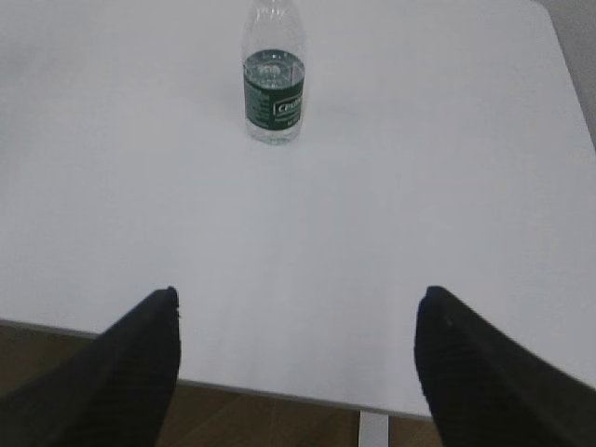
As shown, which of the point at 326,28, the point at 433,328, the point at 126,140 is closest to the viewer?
the point at 433,328

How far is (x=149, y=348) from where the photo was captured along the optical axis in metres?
0.096

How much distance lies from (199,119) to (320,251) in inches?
7.89

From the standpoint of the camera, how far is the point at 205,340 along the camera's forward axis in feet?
1.169

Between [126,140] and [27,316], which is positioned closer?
[27,316]

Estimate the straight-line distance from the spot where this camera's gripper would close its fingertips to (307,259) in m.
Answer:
0.282

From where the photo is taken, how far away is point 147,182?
43.7 cm

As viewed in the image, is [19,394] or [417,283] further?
[417,283]

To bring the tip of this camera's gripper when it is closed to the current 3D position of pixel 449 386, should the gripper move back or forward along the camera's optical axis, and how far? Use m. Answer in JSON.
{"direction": "back", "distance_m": 0.022}

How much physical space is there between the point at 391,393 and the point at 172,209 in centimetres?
24.4

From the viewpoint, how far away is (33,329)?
14.27 inches

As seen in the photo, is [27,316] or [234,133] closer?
[27,316]

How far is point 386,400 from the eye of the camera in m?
0.339

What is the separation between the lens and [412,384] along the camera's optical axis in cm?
34.7

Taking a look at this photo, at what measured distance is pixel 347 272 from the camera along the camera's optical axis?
0.397 m

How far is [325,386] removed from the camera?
0.342 metres

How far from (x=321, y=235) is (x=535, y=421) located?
0.352 metres

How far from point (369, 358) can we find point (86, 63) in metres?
0.439

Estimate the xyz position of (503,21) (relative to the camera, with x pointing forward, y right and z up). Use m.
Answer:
(0.628, 0.277, 0.251)

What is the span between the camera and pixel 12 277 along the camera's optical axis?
0.374m

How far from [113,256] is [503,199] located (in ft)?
1.207

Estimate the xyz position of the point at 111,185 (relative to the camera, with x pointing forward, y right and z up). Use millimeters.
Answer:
(431, -177, 19)

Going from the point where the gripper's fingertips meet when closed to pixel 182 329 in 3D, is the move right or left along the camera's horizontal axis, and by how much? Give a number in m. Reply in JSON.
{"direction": "left", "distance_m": 0.091}

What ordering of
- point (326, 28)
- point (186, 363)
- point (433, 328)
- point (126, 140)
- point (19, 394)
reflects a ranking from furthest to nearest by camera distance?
point (326, 28)
point (126, 140)
point (186, 363)
point (433, 328)
point (19, 394)

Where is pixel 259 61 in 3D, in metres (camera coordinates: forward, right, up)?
(0.404, -0.036, 0.127)

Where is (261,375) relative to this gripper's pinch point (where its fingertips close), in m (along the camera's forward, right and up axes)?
(0.223, -0.028, -0.102)

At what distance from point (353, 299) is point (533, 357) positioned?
0.303 m
